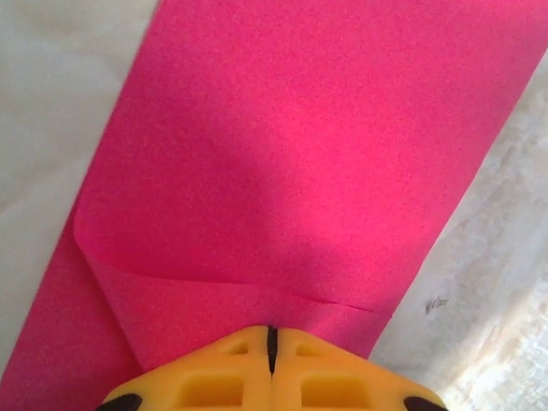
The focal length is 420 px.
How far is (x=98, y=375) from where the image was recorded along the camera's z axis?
72mm

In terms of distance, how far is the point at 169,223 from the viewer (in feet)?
0.228

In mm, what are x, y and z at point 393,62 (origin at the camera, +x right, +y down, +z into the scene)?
(25, -30, 88)

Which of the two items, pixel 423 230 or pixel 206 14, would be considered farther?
pixel 423 230

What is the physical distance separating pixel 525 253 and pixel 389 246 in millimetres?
110

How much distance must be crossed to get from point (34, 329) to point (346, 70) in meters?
0.069

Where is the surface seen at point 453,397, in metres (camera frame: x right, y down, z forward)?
(0.085, 0.090, 0.200)

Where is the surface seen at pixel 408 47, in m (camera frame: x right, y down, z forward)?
(0.029, -0.034, 0.090)

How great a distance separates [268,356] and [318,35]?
5.8 cm

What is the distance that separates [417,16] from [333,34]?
0.080 ft

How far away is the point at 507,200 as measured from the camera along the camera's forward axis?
152 mm

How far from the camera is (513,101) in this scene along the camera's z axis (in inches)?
5.02

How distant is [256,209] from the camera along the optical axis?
80 mm

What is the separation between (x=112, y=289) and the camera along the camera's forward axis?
0.067 m

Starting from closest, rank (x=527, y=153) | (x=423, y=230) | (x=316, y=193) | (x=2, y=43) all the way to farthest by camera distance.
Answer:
(x=2, y=43)
(x=316, y=193)
(x=423, y=230)
(x=527, y=153)

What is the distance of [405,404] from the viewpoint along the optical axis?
0.203ft

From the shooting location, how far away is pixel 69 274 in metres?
0.062

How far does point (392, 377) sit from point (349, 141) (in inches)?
1.81

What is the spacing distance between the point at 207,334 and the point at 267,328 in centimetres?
1.3

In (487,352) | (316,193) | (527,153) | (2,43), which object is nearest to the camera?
(2,43)

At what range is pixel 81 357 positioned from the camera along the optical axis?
0.069m

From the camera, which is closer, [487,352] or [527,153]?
[527,153]

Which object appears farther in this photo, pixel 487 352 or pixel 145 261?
pixel 487 352
